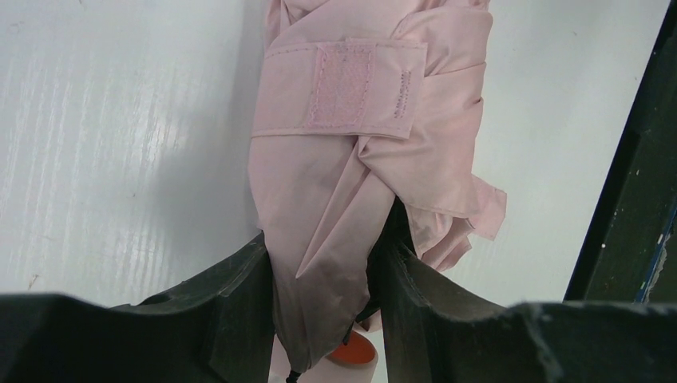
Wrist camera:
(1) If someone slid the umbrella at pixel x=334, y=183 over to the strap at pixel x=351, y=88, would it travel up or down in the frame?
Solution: up
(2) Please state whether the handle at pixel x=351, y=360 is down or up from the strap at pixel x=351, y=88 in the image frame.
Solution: down
